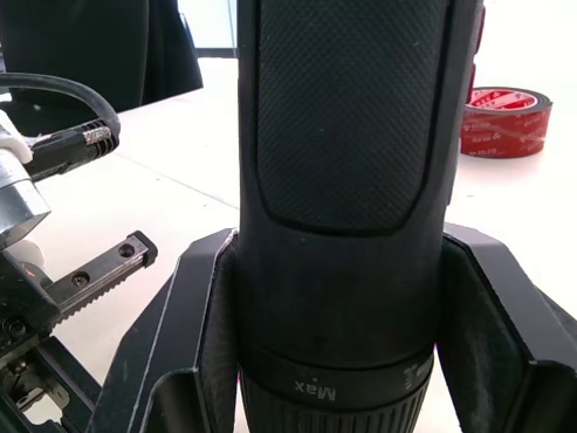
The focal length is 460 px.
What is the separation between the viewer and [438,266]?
0.075 meters

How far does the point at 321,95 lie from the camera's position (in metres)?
0.061

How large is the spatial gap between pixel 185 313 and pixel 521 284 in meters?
0.049

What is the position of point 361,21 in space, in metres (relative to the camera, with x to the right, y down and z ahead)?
(0.009, -0.024, 0.058)

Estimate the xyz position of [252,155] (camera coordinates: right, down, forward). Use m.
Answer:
(-0.005, -0.009, 0.068)

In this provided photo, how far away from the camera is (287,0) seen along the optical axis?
59mm

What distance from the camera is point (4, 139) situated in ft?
0.319

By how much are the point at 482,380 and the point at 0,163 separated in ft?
0.330

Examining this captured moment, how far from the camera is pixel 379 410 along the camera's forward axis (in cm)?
7.8

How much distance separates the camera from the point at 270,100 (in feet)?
0.209

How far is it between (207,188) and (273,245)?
15.56 inches

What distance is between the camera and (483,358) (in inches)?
2.62

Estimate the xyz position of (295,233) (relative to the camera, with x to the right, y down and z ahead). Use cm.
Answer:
(0.1, 0.3, 6.8)

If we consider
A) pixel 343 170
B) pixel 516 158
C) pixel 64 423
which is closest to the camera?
pixel 343 170

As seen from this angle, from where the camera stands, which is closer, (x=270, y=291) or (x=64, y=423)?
(x=270, y=291)

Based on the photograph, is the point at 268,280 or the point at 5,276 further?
the point at 5,276

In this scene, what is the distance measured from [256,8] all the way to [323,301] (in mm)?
43

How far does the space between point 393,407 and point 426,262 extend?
2.8 centimetres

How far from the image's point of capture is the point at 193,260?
7.8 cm

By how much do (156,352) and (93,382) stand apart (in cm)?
8.7

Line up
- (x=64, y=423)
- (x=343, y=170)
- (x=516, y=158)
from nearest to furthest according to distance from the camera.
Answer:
(x=343, y=170), (x=64, y=423), (x=516, y=158)

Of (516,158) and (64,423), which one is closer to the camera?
(64,423)

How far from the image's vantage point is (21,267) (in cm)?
13.2
